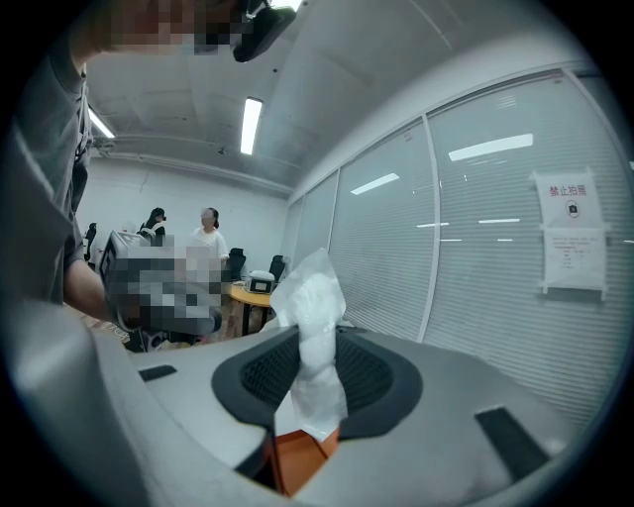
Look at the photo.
The spot at column 272, row 140: how much farther than the spot at column 389, row 296? In centimetres, please. Roughly is fine. Answer in a sentence. How much farther the spot at column 272, row 140 is than the spot at column 389, row 296 from the camera: 175 centimetres.
If I'm looking through this camera, how far away is the spot at column 245, row 205? In centimetres, please. Roughly is fine. Answer in a sentence. Measured from the camera, the spot at column 245, row 205 is 338 centimetres away.
Distance of the spot at column 258, row 159 from camera < 100 centimetres? Return a boolean. False
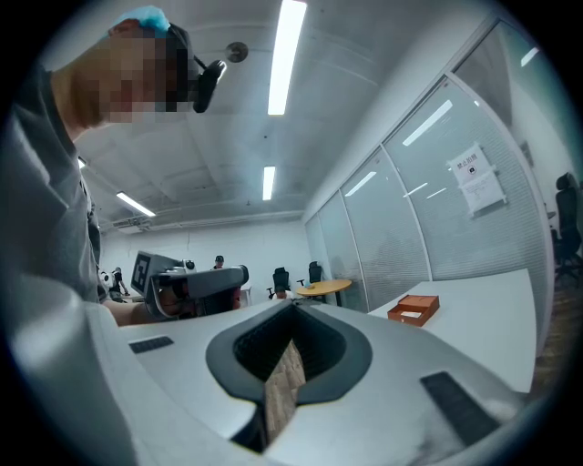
The spot at column 304, row 217: how much farther than the spot at column 355, row 182? In centimetres, please. Roughly is fine. Answer in a sentence. How much farther the spot at column 304, row 217 is than the spot at column 355, row 182 from the camera: 236 centimetres.
If I'm looking through this camera, how far away is the spot at column 310, row 275? In centimetres, please. Roughly is fine. Answer in a sentence. Measured from the camera, the spot at column 310, row 275 is 377 centimetres away.
Distance of the spot at column 414, row 220 from camera < 55 centimetres? Return a boolean. False
